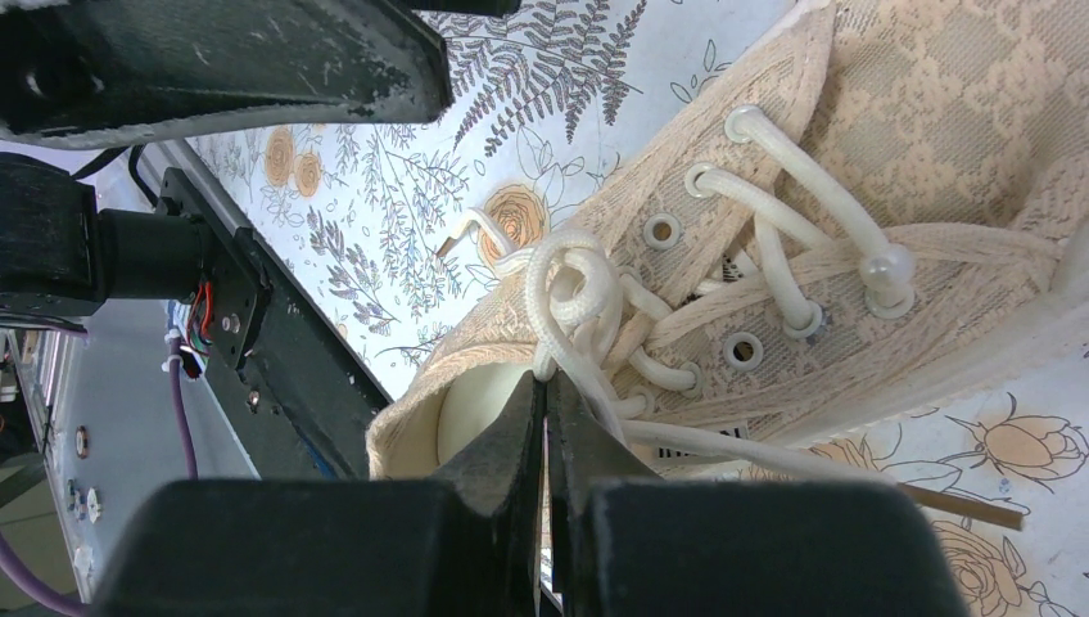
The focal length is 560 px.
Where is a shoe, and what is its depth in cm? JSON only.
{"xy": [867, 260], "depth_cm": 10.8}
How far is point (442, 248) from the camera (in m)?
0.27
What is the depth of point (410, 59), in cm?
8.4
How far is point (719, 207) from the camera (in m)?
0.13
